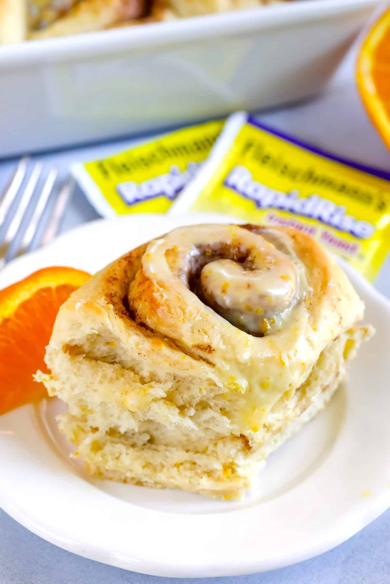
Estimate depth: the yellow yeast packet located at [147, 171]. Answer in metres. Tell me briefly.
Looks like 0.345 m.
